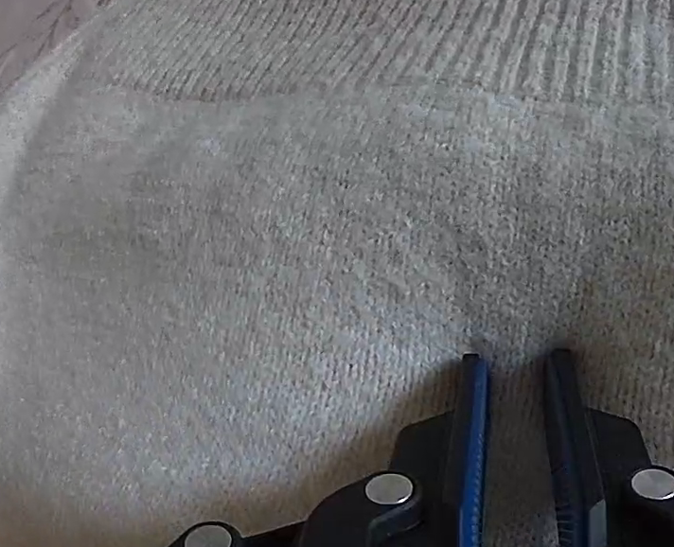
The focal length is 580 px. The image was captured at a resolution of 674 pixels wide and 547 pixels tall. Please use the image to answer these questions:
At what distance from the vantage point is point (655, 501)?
0.214 ft

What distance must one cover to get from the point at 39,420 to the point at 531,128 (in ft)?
0.49

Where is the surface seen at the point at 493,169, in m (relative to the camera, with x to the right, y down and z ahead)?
(0.031, -0.021, 0.115)

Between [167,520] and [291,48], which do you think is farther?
[291,48]

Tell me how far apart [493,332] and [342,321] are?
30 mm

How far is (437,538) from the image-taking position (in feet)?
0.24

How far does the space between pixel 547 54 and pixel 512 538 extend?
0.10 meters

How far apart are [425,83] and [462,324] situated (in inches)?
2.32

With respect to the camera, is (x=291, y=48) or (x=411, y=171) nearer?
(x=411, y=171)

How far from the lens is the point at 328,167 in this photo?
0.430 feet

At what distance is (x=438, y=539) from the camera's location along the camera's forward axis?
72 millimetres

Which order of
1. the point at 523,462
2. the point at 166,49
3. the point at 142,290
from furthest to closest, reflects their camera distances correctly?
1. the point at 166,49
2. the point at 142,290
3. the point at 523,462

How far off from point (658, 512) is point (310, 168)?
10.0cm

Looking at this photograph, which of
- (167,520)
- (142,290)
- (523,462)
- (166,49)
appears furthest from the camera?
(166,49)

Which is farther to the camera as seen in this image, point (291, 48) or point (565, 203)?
point (291, 48)

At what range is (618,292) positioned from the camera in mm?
97

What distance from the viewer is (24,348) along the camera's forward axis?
0.534ft

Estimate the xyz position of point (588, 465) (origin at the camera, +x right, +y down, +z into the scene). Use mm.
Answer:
(34, 28, 76)

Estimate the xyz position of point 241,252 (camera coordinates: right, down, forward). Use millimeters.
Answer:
(-22, -5, 133)

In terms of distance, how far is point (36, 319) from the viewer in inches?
6.49

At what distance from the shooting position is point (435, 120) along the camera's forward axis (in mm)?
126

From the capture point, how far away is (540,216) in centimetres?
10.8

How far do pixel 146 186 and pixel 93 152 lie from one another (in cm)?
3.9
